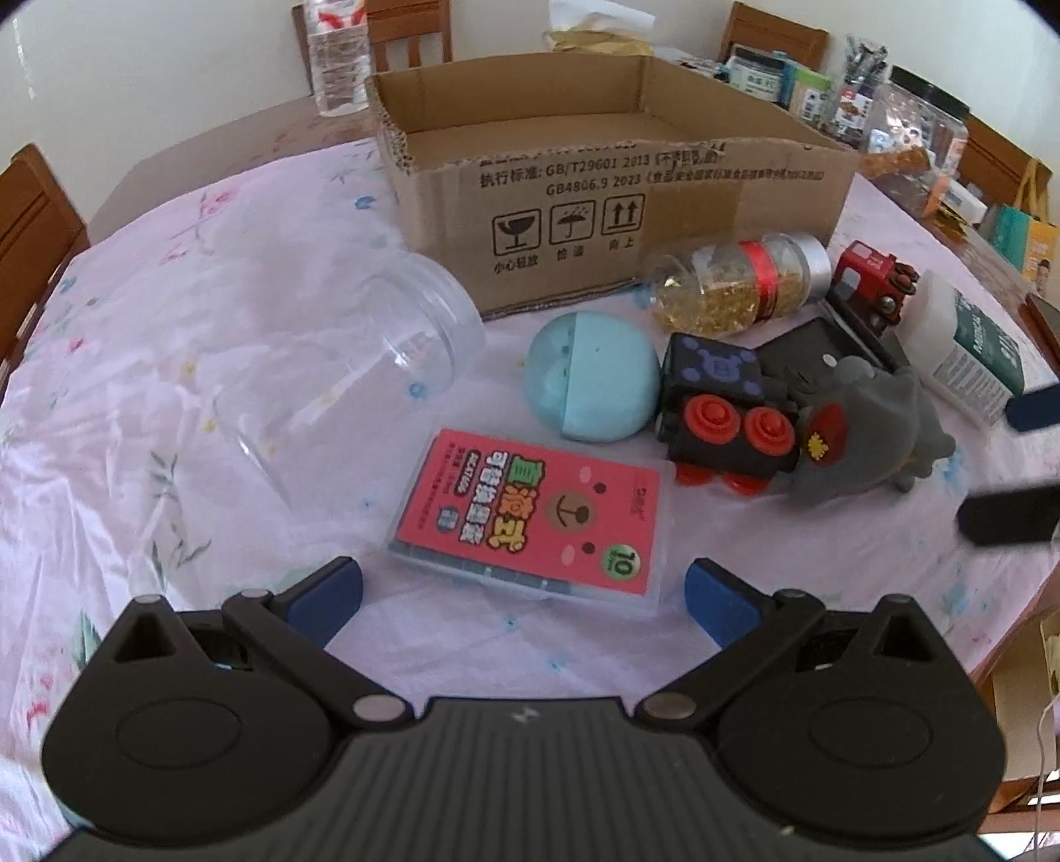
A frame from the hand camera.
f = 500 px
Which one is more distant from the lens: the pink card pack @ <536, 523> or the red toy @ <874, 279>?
the red toy
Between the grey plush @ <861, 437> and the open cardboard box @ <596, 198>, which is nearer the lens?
the grey plush
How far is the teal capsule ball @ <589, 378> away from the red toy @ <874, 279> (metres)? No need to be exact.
roughly 0.19 metres
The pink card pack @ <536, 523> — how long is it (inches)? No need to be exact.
roughly 3 inches
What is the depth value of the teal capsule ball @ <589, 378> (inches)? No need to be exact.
roughly 7 inches
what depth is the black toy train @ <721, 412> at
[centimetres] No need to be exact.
roughly 15 centimetres
